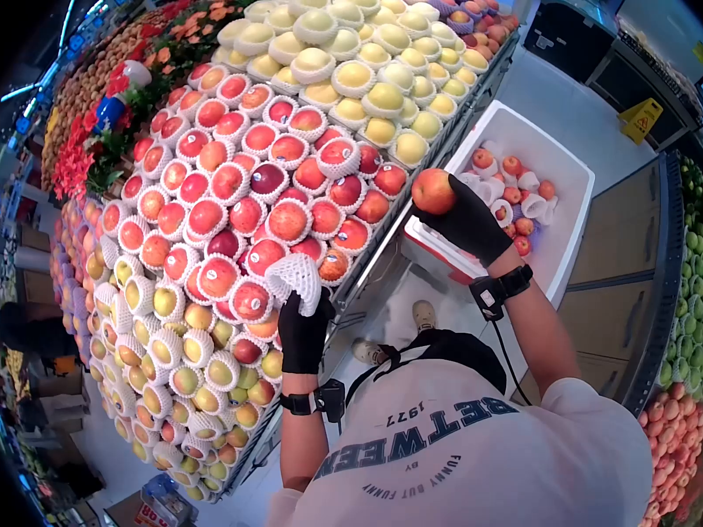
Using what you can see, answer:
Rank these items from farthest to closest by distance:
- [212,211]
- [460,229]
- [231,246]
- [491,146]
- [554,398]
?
[491,146], [231,246], [212,211], [460,229], [554,398]

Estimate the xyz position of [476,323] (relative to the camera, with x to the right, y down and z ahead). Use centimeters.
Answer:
(69.3, 33.5, 137.7)

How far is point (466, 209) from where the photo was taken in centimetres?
39.3

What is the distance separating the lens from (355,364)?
1.410 meters

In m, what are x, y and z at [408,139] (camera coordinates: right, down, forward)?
(0.133, -0.304, 0.601)

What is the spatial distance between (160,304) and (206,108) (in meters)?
0.474

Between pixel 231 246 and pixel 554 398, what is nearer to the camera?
pixel 554 398

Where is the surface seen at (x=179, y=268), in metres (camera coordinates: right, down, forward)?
(-0.391, 0.006, 0.529)

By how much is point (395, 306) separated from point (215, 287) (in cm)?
117.5

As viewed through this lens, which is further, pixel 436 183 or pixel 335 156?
pixel 335 156

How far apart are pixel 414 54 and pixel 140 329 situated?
3.095ft

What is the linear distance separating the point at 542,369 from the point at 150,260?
0.822 meters

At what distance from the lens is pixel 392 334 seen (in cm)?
146.4

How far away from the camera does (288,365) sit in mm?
389

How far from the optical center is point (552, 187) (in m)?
0.808

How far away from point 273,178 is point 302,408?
1.478 ft

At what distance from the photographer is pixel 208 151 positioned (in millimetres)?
529

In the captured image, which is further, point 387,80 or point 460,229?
point 387,80

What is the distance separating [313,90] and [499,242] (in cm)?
51.5

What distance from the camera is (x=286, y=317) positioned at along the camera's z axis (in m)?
0.395

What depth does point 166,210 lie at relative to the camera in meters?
0.527

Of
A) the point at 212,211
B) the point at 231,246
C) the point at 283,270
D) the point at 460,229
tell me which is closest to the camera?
the point at 283,270

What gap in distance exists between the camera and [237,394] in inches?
22.46
